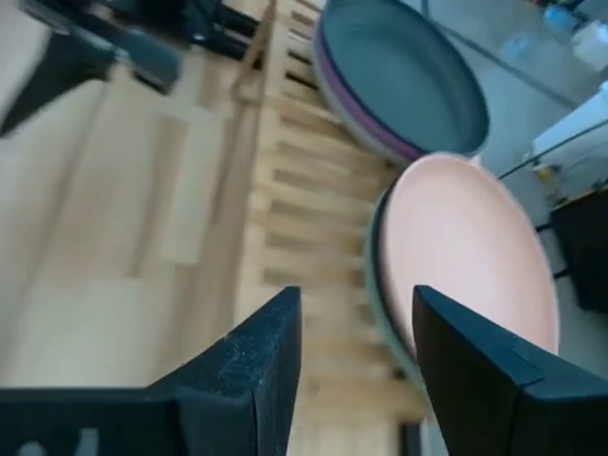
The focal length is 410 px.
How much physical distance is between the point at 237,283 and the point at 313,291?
0.054 metres

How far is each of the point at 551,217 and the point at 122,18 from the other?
241.9 cm

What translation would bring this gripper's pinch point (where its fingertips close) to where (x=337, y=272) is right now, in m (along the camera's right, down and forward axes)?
(0.010, 0.014, 0.195)

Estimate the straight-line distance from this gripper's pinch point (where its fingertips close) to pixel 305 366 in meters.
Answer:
0.169

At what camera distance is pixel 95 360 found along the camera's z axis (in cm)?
35.9

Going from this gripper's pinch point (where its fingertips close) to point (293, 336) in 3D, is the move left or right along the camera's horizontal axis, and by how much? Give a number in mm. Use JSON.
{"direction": "left", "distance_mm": 18}

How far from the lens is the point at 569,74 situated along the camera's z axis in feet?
10.977

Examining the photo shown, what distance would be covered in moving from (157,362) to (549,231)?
2375mm

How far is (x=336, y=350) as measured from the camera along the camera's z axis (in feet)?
0.908

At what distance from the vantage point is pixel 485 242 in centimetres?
34.3

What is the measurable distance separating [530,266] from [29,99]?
387 mm

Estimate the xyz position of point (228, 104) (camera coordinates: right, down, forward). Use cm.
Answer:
(-9.6, -15.9, 53.7)

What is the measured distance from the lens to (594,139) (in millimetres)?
2397

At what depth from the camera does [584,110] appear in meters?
2.395

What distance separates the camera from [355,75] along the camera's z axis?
360 mm

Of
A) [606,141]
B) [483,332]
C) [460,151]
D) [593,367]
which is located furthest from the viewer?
[606,141]

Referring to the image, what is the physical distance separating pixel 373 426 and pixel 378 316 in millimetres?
238

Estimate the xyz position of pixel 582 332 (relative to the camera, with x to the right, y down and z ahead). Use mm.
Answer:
(1447, 544, 2058)

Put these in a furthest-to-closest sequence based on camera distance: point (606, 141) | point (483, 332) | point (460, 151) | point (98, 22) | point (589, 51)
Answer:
point (589, 51) > point (606, 141) > point (460, 151) > point (98, 22) > point (483, 332)

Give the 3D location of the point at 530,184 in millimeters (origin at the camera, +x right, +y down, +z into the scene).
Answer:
(1371, -265, 2428)

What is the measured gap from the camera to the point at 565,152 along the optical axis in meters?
2.527

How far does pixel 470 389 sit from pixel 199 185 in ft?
1.418

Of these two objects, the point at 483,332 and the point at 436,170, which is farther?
the point at 436,170

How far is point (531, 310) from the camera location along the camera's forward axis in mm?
326

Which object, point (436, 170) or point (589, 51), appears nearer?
point (436, 170)

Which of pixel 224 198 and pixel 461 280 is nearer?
pixel 461 280

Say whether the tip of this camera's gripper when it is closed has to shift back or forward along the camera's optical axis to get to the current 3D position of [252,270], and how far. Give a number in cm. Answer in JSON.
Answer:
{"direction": "forward", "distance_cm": 16.5}
